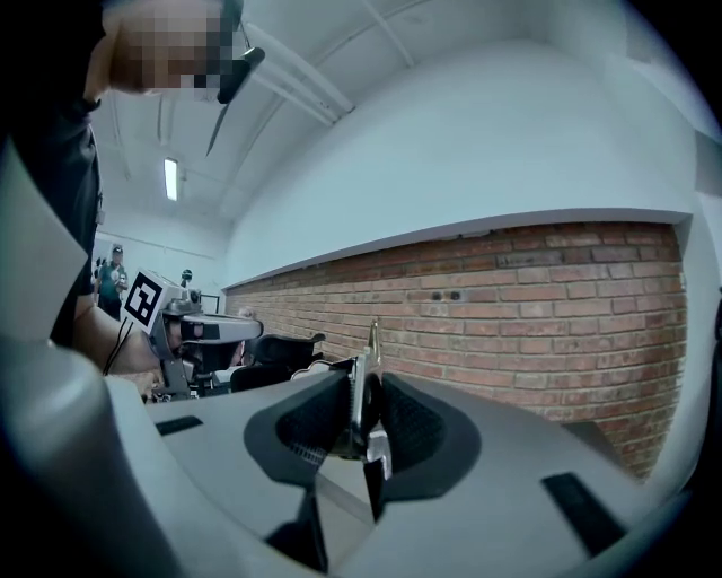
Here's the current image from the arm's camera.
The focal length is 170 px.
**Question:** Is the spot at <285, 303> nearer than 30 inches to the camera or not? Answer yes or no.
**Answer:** no

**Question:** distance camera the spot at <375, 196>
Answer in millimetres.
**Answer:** That's 744 millimetres.

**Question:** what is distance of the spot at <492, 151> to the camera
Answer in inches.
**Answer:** That's 17.0 inches.

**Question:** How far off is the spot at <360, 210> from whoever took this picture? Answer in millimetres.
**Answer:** About 787 millimetres.

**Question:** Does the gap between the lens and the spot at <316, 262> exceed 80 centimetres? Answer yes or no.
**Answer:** yes

